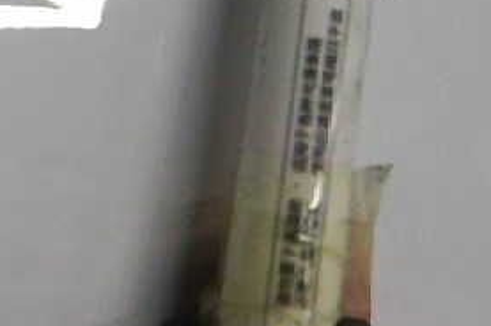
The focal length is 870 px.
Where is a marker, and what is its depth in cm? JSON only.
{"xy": [272, 318], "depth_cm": 9.6}
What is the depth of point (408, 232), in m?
0.14
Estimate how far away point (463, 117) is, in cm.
14.7
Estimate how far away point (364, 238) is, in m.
0.11
